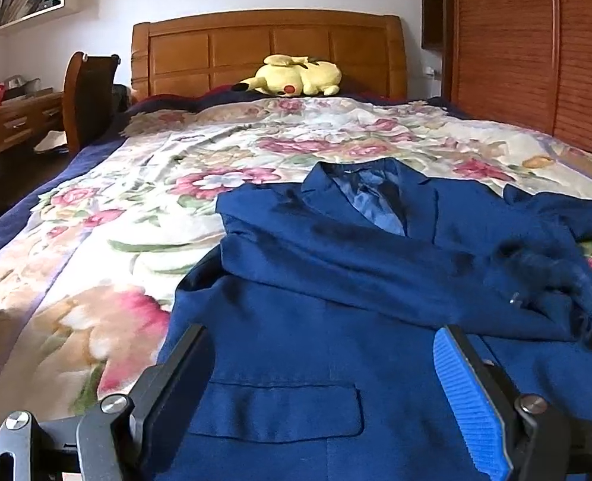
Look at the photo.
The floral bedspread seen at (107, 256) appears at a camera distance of 420 mm.
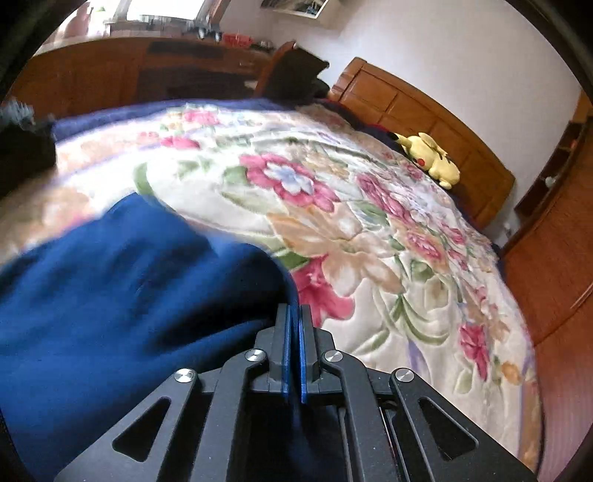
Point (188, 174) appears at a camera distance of 361 mm.
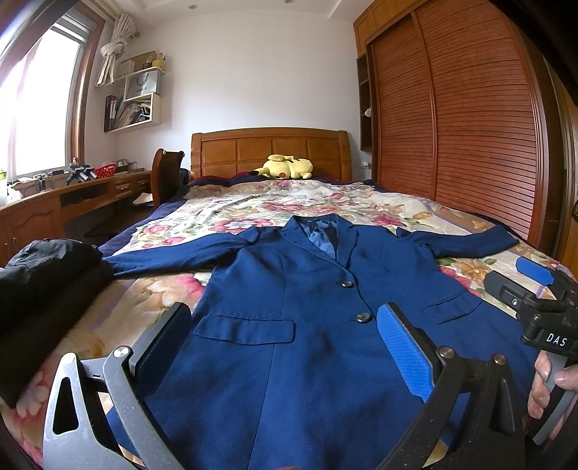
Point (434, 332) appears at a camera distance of 220 mm.
